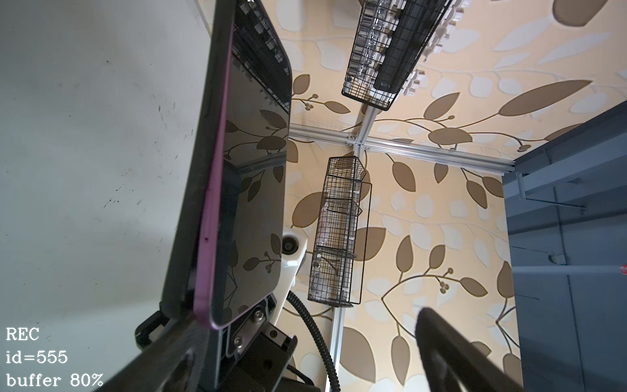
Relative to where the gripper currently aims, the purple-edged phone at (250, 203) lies 0.031 m left and 0.034 m up.
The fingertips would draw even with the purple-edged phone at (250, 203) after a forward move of 0.038 m.
